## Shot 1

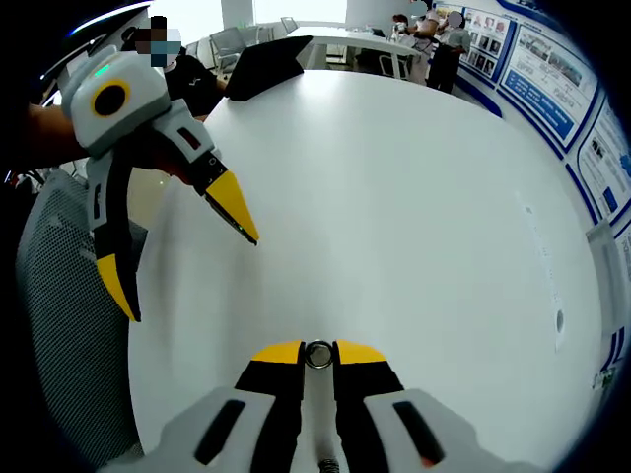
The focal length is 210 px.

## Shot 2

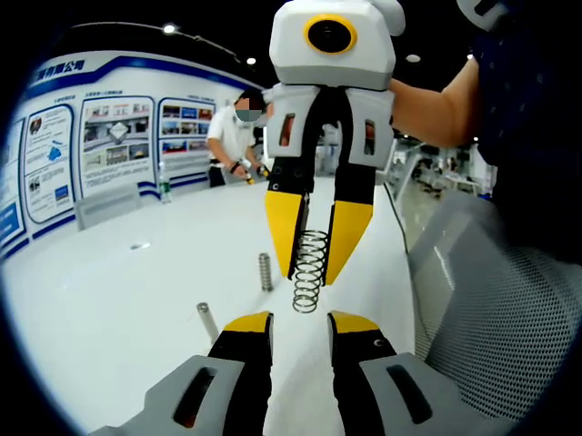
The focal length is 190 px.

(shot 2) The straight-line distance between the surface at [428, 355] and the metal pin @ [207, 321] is 24.4 centimeters.
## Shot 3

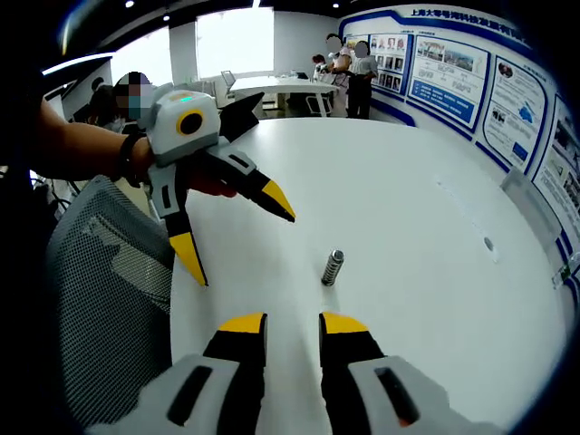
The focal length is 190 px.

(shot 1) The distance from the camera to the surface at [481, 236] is 19.7 centimeters.
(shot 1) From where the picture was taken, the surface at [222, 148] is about 25.2 centimeters away.
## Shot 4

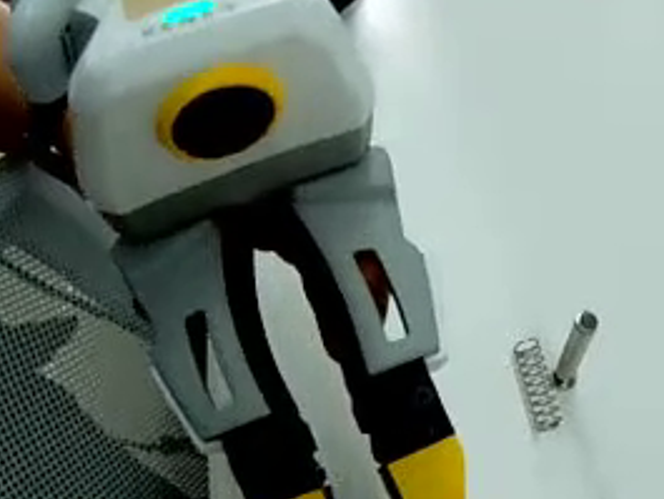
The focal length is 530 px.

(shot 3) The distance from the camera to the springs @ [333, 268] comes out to 18.7 centimeters.
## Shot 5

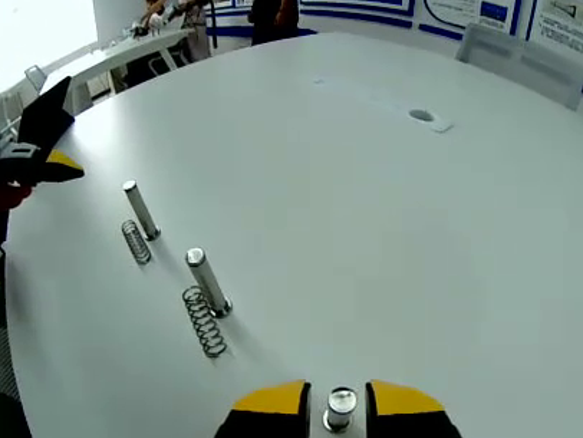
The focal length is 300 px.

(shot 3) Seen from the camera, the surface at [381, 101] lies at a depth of 241.2 centimeters.
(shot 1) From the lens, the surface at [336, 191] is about 21.5 centimeters away.
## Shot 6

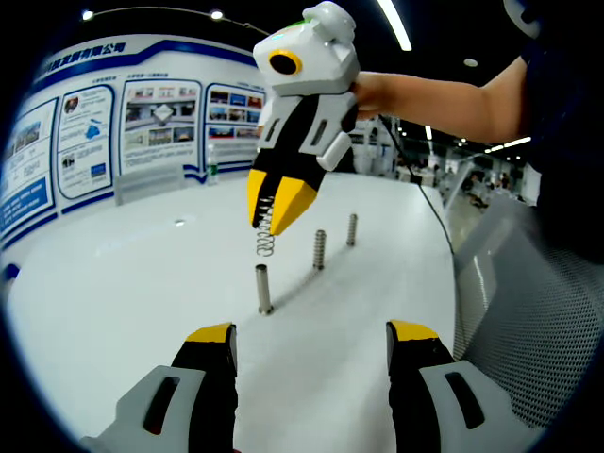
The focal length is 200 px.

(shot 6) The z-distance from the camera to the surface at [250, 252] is 32.4 centimeters.
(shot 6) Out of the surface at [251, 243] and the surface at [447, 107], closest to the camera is the surface at [447, 107].
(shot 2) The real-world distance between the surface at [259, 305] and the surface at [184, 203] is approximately 81.7 centimeters.
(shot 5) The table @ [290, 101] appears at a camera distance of 46.3 centimeters.
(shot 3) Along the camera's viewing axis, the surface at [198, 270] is 15.0 centimeters out.
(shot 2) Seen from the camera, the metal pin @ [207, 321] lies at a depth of 14.7 centimeters.
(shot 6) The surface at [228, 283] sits 24.2 centimeters from the camera.
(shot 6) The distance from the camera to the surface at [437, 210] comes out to 63.7 centimeters.
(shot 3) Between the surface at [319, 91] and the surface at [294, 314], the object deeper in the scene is the surface at [319, 91].
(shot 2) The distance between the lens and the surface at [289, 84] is 10.8 centimeters.
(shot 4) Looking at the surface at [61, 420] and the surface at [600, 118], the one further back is the surface at [600, 118].
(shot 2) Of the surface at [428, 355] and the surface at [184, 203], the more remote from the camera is the surface at [184, 203].
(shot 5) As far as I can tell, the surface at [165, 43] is 174.5 centimeters from the camera.
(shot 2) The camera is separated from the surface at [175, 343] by 15.3 centimeters.
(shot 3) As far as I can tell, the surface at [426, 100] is 159.6 centimeters from the camera.
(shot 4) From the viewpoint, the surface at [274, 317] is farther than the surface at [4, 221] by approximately 8.9 centimeters.
